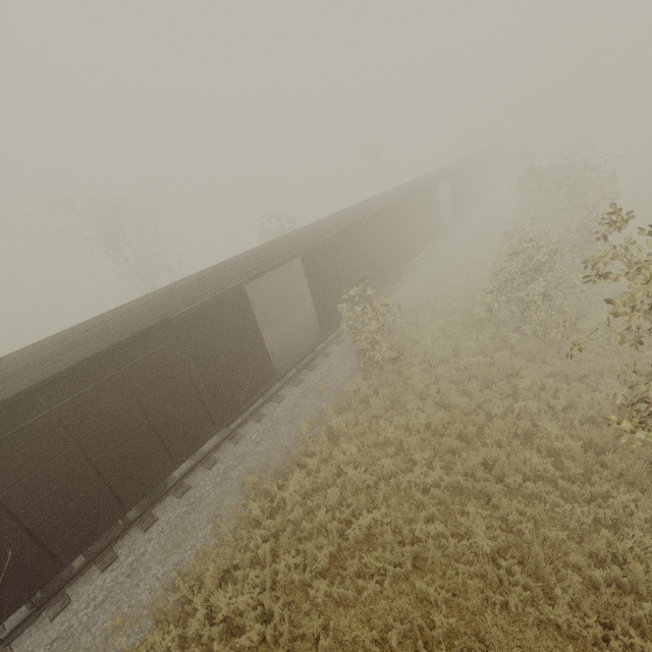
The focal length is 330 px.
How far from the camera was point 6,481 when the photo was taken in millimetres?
5859

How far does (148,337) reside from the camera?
301 inches

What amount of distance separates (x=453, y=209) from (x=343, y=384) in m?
19.2

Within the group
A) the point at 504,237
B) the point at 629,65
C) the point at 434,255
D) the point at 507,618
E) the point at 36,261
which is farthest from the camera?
the point at 629,65

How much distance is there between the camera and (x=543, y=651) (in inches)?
204

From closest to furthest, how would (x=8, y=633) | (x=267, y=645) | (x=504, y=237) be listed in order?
(x=267, y=645), (x=8, y=633), (x=504, y=237)

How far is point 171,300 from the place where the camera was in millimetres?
8750

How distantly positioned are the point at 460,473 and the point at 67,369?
360 inches

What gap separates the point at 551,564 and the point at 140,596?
27.8ft

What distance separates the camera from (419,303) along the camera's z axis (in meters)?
17.4

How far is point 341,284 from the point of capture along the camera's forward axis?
45.2ft

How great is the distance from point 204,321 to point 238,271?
220 centimetres

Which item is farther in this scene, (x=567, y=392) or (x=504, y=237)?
(x=504, y=237)

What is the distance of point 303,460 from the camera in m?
9.80

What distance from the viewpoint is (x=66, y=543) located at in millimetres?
6648

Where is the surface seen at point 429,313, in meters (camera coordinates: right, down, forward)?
(5.17, -0.64, 16.30)

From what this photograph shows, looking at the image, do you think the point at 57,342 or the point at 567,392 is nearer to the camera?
the point at 57,342

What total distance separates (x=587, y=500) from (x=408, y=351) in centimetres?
726

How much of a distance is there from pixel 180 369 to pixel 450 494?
7440 mm

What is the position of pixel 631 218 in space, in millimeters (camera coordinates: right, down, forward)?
(4987, -1757, 5328)

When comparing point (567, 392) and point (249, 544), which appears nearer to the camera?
point (249, 544)

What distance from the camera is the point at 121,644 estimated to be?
6477mm
